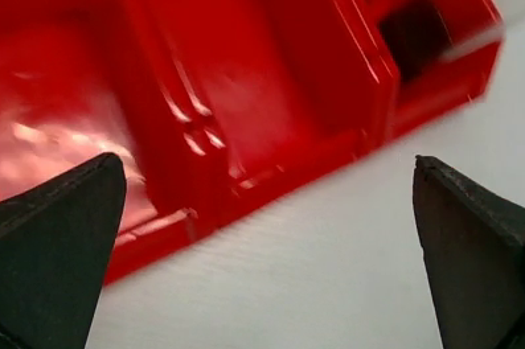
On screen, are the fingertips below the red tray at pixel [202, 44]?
yes
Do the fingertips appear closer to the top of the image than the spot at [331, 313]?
yes
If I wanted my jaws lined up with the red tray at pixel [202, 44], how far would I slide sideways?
left: 5.2 centimetres
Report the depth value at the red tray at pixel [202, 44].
35.5 centimetres
